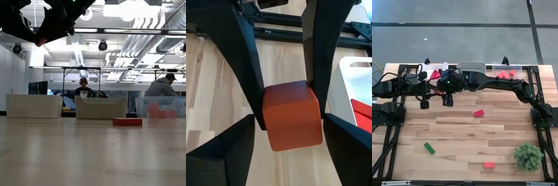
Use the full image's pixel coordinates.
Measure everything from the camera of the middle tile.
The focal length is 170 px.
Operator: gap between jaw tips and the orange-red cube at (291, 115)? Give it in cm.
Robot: Distance is 0.7 centimeters.
